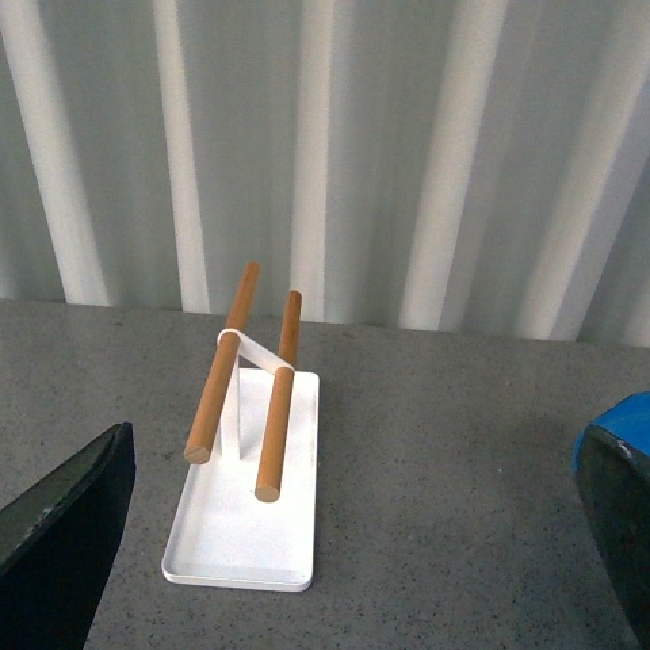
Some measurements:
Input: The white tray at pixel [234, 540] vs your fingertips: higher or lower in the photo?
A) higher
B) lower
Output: B
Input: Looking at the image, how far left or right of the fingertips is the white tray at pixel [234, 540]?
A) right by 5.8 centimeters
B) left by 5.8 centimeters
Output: B
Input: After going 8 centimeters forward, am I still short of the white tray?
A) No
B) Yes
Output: B
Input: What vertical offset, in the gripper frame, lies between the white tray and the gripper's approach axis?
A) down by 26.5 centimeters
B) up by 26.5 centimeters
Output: A
